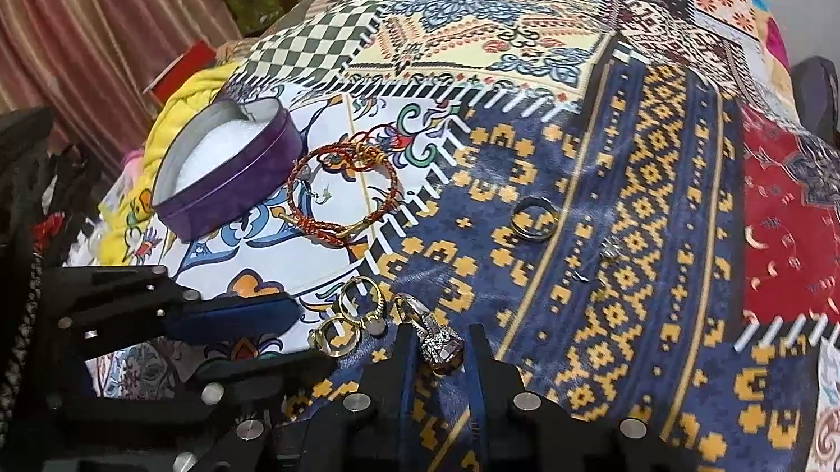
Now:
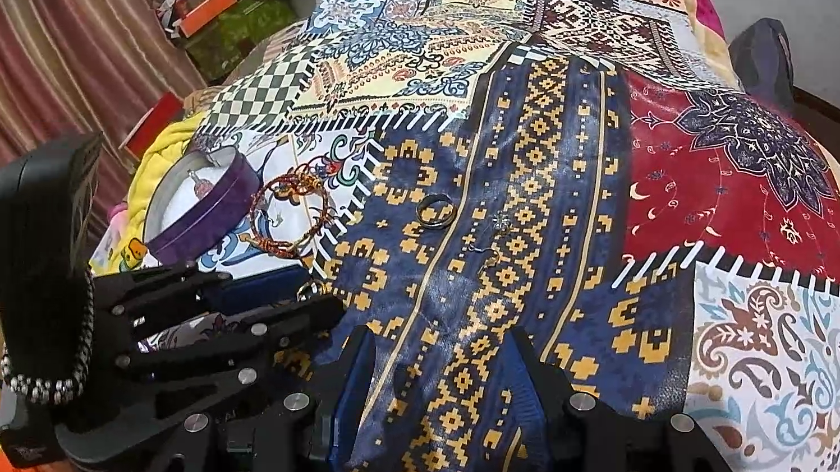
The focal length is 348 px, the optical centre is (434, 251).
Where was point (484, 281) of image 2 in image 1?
[591, 318]
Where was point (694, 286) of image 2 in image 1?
[818, 366]
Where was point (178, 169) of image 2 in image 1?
[203, 119]
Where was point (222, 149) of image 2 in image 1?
[259, 101]
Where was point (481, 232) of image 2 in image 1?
[588, 256]
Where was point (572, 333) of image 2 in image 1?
[696, 401]
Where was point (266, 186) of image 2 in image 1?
[312, 154]
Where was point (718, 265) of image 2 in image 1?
[835, 344]
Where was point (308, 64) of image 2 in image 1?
[373, 18]
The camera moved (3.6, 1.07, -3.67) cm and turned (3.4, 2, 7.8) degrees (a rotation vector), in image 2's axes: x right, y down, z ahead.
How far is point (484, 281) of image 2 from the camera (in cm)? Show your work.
In image 1: (591, 318)
Lens distortion: too large to triangulate
Depth by eye ≈ 15.8 cm
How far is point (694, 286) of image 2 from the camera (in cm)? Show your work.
In image 1: (818, 366)
Lens distortion: too large to triangulate
Depth by eye ≈ 8.9 cm
